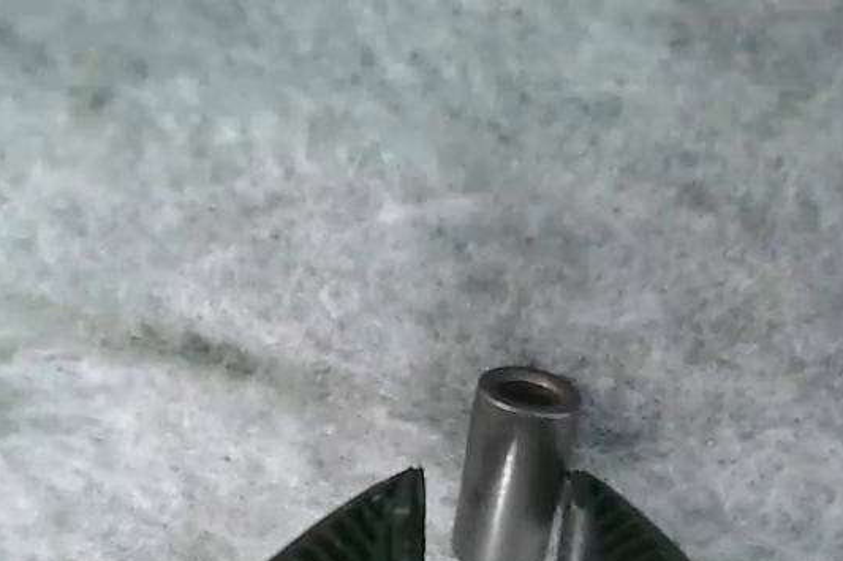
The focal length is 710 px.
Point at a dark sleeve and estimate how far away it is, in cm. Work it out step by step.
Pixel: (514, 465)
Endpoints: (464, 462), (565, 483)
Span in pixels = sqrt((565 - 464)^2 + (483 - 462)^2) = 103 px
Physical span ≈ 1.8 cm
Depth = focal length * physical span / span in pixels = 710 * 1.8 / 103 = 12.4 cm
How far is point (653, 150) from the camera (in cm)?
11.3
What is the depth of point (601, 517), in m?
0.114
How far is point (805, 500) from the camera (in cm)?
14.0
